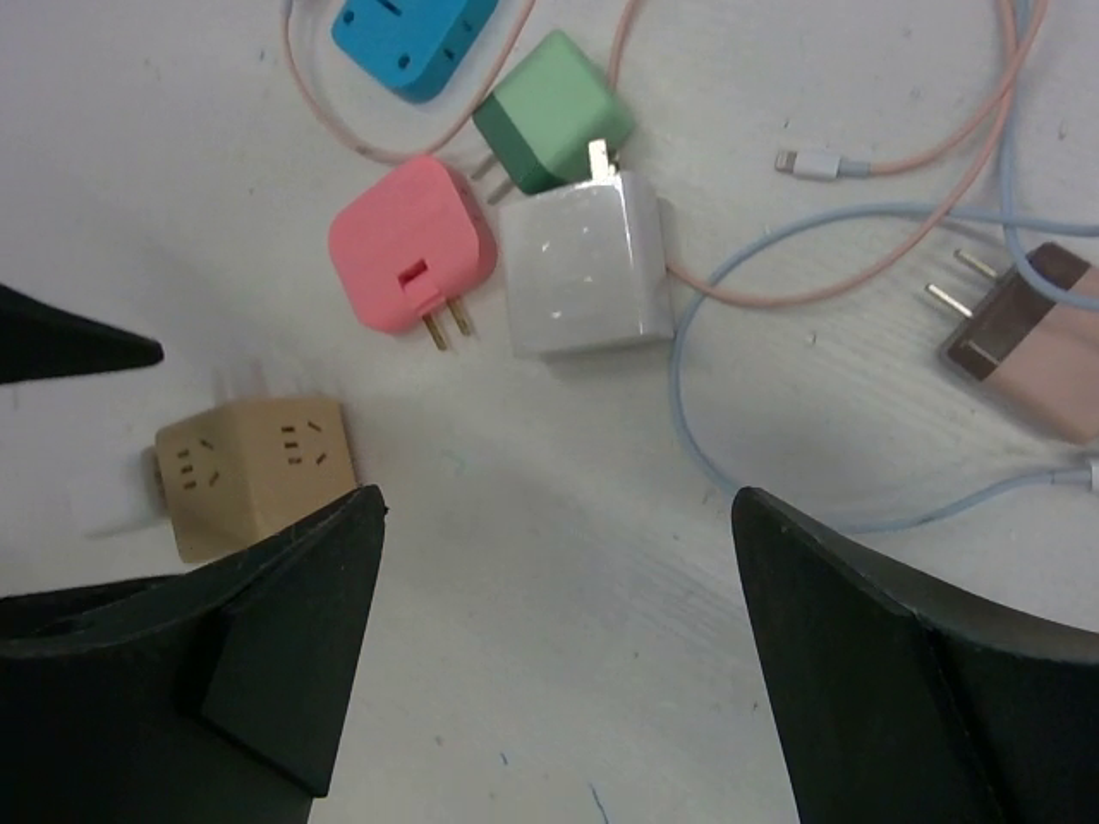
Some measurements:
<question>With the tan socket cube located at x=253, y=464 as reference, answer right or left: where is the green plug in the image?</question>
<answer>Right</answer>
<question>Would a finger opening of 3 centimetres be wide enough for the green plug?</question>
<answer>No</answer>
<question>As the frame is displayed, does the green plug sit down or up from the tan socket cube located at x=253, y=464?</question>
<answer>Up</answer>
